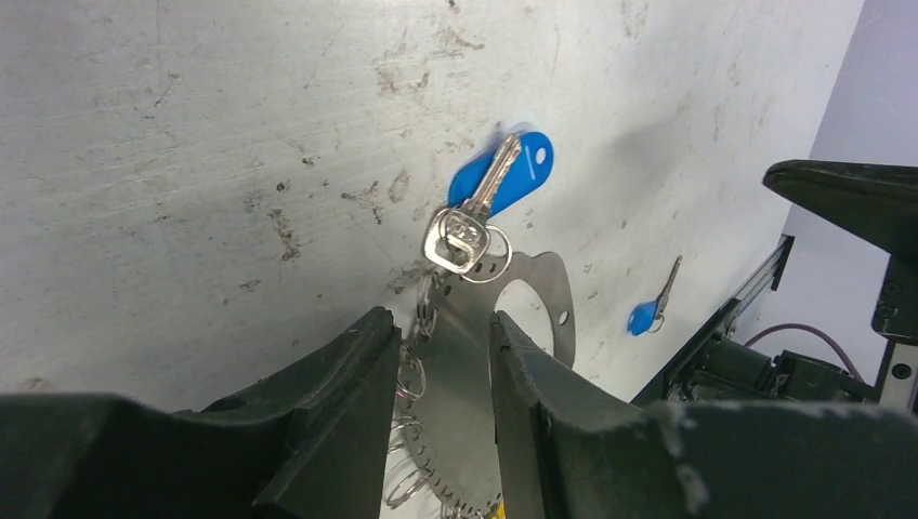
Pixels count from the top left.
To get to the spot where the blue tag at (530,170) is, the holed metal plate at (454,449) should go, by the camera's axes, 30 mm right, 123 mm up and 41 mm back.
Along the image's vertical axis, the silver key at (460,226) is displaced from the holed metal plate at (454,449) in this direction: up.
